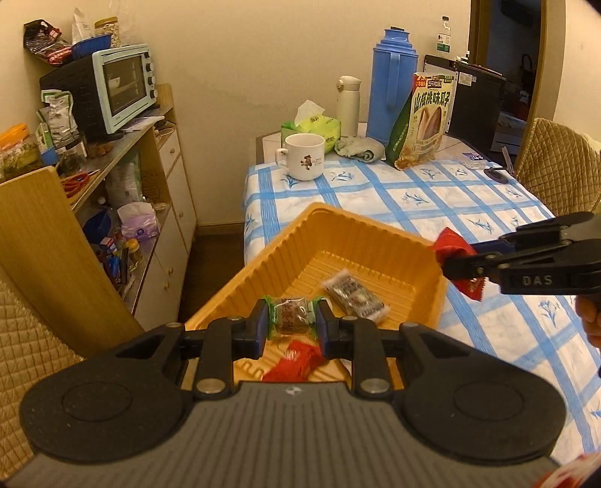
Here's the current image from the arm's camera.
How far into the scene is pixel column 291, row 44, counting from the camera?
Looks like 102.5 centimeters.
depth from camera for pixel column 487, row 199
It's 55.7 centimeters away.
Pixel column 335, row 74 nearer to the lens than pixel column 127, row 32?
no
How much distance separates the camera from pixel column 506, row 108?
I'd say 311.4 centimeters.
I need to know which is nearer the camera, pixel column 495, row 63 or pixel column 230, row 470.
Pixel column 230, row 470 is the nearer one.
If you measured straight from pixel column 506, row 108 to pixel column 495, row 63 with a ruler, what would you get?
They're about 127.8 centimeters apart.
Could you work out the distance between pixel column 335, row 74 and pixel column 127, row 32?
It's about 95.2 centimeters.
